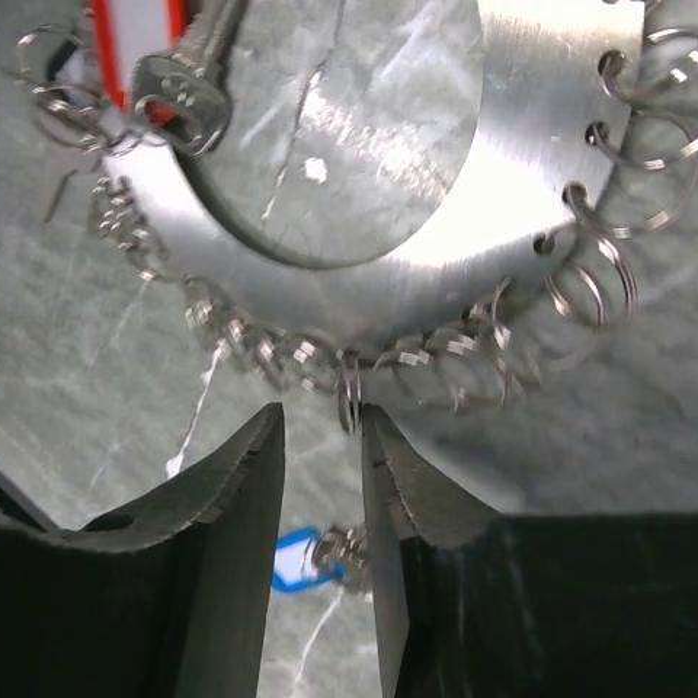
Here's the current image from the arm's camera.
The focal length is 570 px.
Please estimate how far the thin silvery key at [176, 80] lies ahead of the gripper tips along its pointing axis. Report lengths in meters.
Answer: 0.061 m.
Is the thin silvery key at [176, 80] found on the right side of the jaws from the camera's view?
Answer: No.
